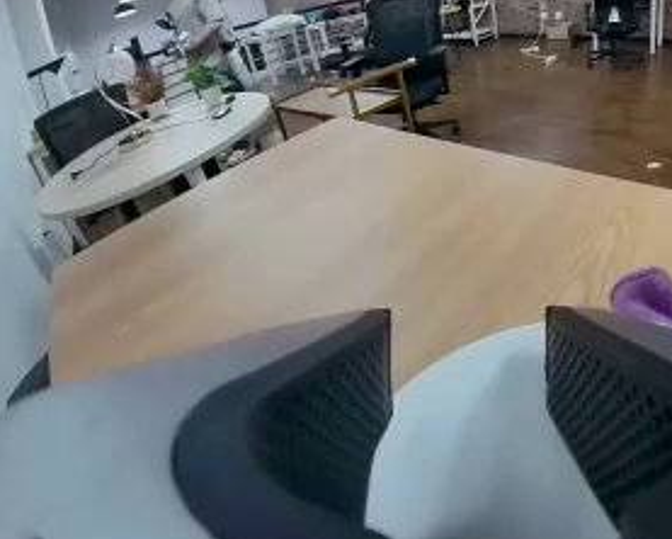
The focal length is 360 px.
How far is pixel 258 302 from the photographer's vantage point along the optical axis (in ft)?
1.81

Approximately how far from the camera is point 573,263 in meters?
0.39

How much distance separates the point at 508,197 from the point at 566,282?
19.5 centimetres

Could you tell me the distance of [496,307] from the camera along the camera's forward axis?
1.321ft

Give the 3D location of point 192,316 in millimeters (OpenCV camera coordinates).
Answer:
(-203, 71, 574)

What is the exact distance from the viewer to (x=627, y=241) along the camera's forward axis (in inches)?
14.69

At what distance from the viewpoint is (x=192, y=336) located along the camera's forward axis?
0.54 metres

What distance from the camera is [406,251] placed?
524 mm

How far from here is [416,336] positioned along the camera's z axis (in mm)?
421

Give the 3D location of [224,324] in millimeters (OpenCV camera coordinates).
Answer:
(-149, 75, 543)

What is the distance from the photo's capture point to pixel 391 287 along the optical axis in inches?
19.09

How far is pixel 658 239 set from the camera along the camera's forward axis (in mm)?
351

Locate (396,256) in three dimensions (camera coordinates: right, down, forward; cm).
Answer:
(8.2, -1.7, 52.3)
